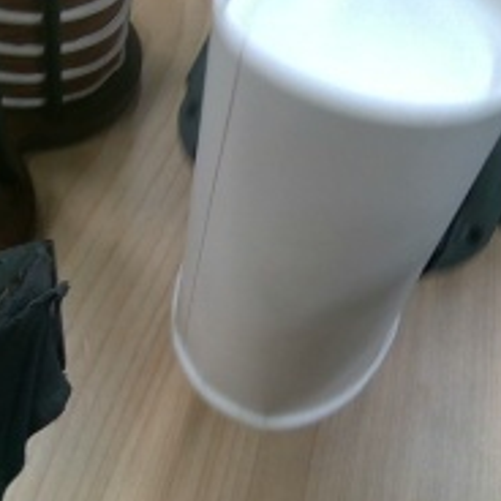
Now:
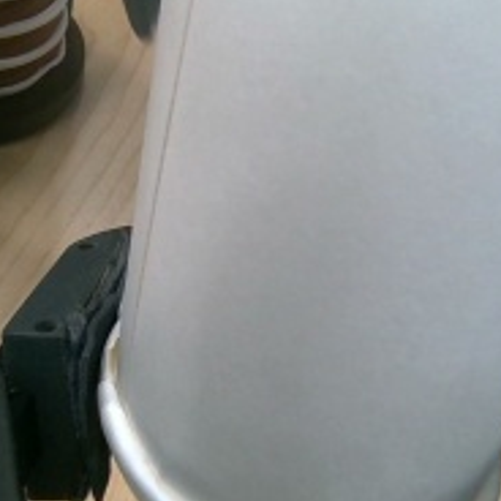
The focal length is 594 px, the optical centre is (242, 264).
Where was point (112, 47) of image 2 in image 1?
[166, 46]
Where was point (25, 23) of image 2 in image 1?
[93, 36]
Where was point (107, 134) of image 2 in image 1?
[164, 131]
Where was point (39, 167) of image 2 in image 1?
[106, 164]
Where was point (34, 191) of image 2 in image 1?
[102, 187]
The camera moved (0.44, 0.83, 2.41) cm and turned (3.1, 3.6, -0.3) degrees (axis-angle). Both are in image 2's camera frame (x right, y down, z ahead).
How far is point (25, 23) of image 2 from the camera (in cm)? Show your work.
In image 1: (93, 36)
Lens distortion: small
With the camera's turn undone = (93, 36) rotated by (-3.1, -3.6, 0.3) degrees = (57, 68)
Parallax in y = 68 − 23 = 45 px
Pixels from centre = 68 − 264 = -196 px
Depth = (focal length × move down − pixels from centre × move ahead) / parallax = (594 × 0.83 − (-196) × 2.41) / 45 = (493.02 − (-472.36)) / 45 = 965.38 / 45 = 21.5 cm
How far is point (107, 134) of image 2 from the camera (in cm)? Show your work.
In image 1: (164, 131)
Lens distortion: small
With the camera's turn undone = (164, 131) rotated by (-3.1, -3.6, 0.3) degrees = (127, 163)
Parallax in y = 163 − 134 = 29 px
Pixels from centre = 163 − 264 = -101 px
Depth = (focal length × move down − pixels from centre × move ahead) / parallax = (594 × 0.83 − (-101) × 2.41) / 29 = (493.02 − (-243.41)) / 29 = 736.43 / 29 = 25.4 cm
